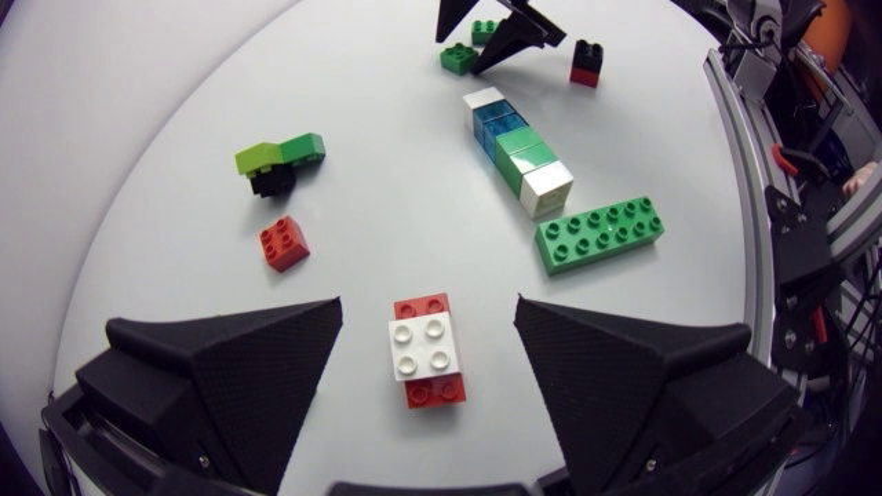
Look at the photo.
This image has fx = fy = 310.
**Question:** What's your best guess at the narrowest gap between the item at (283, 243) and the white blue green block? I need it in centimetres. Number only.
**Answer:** 15.6

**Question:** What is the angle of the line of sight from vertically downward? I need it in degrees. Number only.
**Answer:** 25

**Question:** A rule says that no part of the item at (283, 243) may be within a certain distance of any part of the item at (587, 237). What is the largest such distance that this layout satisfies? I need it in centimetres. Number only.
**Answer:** 16.6

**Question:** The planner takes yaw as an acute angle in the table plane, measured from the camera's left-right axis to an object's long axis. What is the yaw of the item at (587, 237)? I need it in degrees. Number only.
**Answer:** 11

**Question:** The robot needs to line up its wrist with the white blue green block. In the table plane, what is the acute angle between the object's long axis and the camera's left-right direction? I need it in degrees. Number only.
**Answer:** 67

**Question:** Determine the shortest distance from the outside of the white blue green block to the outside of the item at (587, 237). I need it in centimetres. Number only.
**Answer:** 1.2

